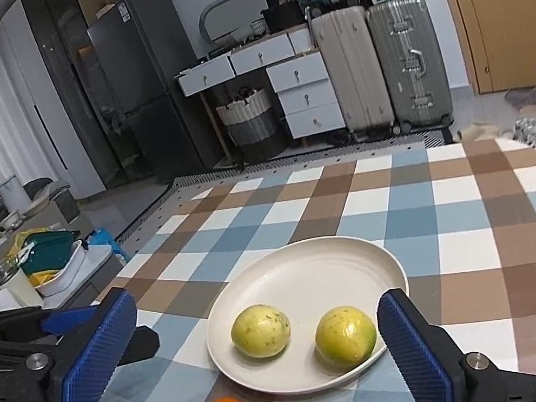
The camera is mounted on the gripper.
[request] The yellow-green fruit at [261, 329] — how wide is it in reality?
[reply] 49 millimetres
